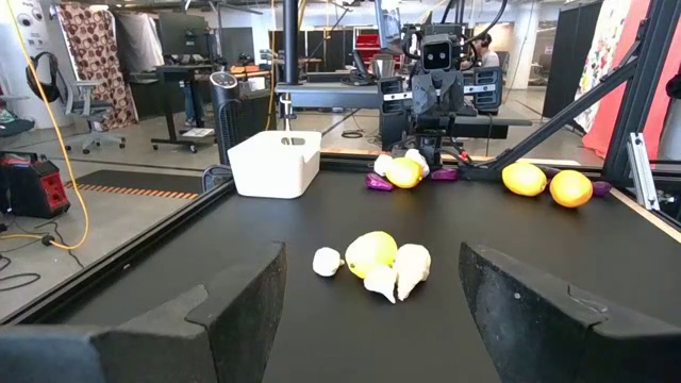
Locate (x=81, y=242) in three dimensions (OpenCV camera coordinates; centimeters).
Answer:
(-159.3, 28.8, 207.2)

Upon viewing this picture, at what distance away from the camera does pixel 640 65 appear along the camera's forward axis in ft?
2.039

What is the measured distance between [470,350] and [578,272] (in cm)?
20.3

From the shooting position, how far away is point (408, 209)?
0.579 m

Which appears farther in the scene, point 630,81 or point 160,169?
point 160,169

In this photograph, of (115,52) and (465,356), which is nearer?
(465,356)

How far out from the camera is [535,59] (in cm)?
405.5

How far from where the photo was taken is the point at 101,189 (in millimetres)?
2856

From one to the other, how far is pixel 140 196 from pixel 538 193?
2.878 metres

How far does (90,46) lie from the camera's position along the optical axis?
174.14 inches

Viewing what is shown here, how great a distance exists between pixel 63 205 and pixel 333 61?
309.8cm

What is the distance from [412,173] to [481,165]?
0.176 metres

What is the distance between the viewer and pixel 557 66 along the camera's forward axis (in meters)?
3.872

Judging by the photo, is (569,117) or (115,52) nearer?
(569,117)

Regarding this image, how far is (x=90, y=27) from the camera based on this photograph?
14.487 ft

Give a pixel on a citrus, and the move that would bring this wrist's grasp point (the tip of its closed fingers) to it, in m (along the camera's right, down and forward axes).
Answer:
(402, 173), offset (0.102, -0.058, 0.543)

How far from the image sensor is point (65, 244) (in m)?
2.057

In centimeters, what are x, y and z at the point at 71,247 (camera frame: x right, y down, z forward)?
(-160.4, 31.1, 201.2)
